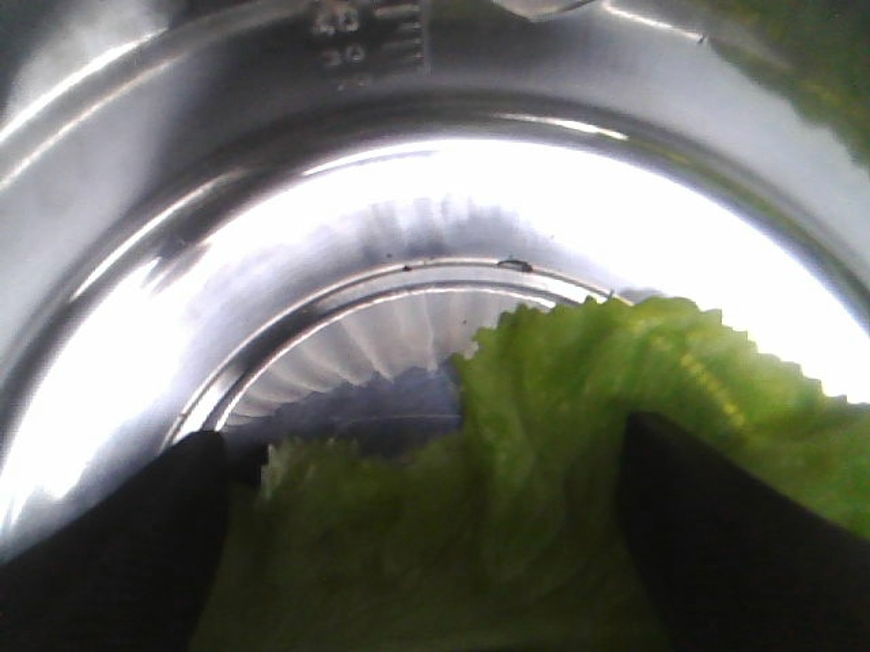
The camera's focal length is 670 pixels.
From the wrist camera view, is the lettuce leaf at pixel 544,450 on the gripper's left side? No
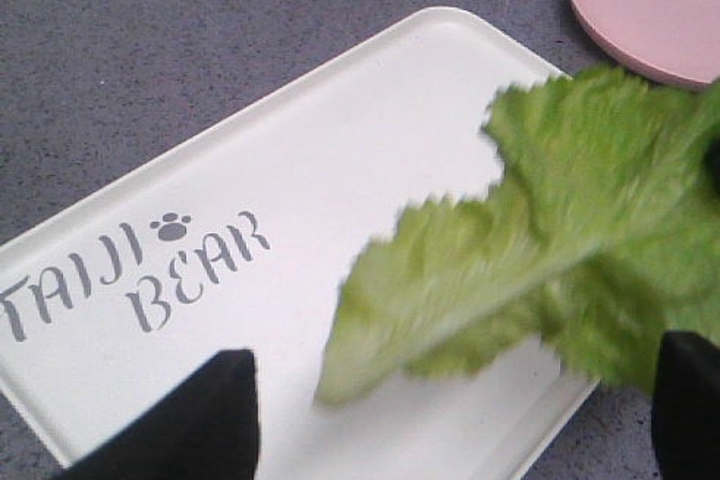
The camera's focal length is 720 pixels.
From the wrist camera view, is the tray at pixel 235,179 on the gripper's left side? Yes
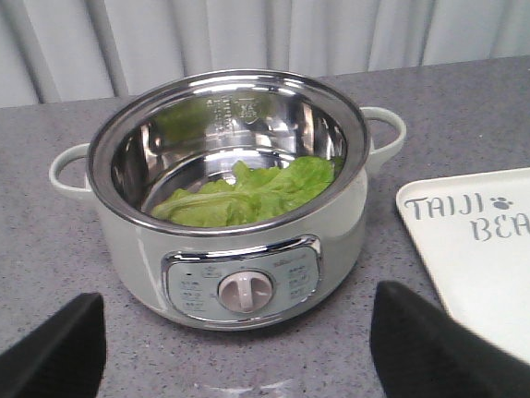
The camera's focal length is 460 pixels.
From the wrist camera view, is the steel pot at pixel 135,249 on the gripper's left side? Yes
